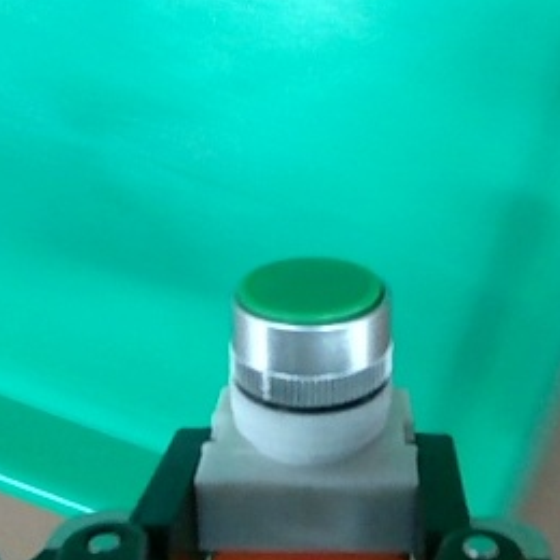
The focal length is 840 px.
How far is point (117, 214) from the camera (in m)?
0.280
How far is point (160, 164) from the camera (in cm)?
27.2
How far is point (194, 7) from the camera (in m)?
0.256
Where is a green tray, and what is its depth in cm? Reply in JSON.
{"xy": [87, 5], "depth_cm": 26.1}
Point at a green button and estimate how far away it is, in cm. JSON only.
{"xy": [294, 289], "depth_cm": 14.0}
